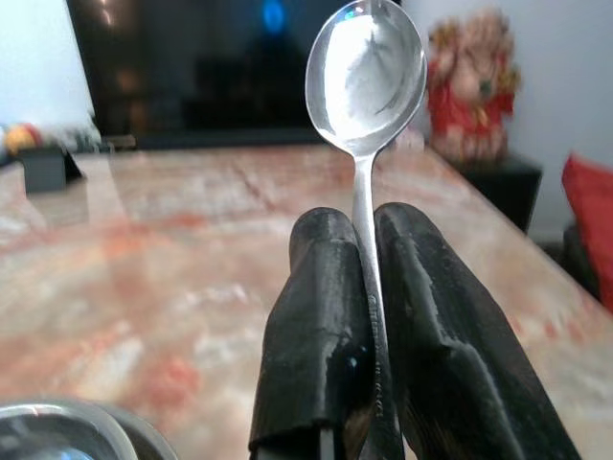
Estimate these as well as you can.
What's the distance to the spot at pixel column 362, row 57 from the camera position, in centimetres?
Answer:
12.6cm.
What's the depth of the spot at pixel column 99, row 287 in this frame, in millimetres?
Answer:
379mm.
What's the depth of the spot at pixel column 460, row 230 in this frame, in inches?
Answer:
18.5in.
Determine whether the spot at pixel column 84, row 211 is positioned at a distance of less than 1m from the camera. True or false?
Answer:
True.
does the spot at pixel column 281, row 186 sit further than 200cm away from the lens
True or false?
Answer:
False.
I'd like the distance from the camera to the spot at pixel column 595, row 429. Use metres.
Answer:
0.231m.
